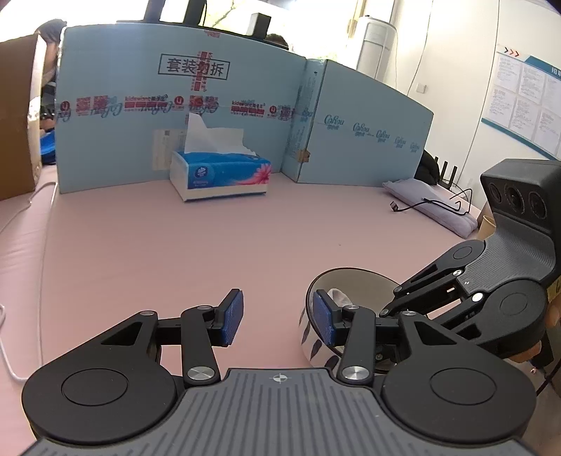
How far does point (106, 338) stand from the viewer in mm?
67

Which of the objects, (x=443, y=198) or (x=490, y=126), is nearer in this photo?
(x=443, y=198)

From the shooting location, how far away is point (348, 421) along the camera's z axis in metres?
0.040

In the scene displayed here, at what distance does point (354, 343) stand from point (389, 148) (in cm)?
68.7

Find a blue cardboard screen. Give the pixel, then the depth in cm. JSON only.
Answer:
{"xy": [140, 123], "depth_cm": 35.8}

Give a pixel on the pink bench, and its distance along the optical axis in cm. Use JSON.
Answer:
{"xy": [210, 246], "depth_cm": 30.7}

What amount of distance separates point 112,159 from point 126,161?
26 millimetres

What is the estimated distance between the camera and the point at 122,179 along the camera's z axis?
1.272 feet

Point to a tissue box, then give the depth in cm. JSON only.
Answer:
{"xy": [221, 175], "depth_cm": 39.2}

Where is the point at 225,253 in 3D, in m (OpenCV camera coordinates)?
(-0.063, 0.021, 0.301)

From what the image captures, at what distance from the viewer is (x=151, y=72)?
322mm

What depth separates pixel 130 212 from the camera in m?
0.325

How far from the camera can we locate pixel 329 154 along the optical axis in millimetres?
561

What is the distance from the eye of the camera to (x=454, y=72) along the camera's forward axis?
154.6 cm

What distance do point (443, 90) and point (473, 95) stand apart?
0.961 feet

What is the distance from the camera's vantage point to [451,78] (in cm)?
159.8

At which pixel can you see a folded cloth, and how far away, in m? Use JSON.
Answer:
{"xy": [448, 217], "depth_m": 0.562}

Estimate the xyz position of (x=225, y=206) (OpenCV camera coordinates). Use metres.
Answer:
(-0.084, -0.044, 0.398)

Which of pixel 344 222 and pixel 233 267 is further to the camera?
pixel 344 222

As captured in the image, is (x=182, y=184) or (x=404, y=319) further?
(x=182, y=184)

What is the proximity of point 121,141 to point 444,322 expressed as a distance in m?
0.469
